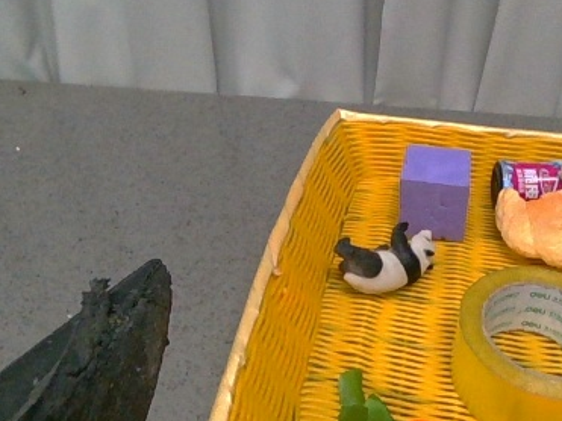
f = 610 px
Query: Based on the image, should the gripper go left or right to approach the basket at pixel 306,329?
(A) right (B) left
Result: B
Query: Along the image's horizontal axis, which side of the tape do the jaws fall on?
(A) right (B) left
Result: B
Query: To get to the basket at pixel 306,329, does the tape need to travel up or down in the frame?
(A) up (B) down
Result: A
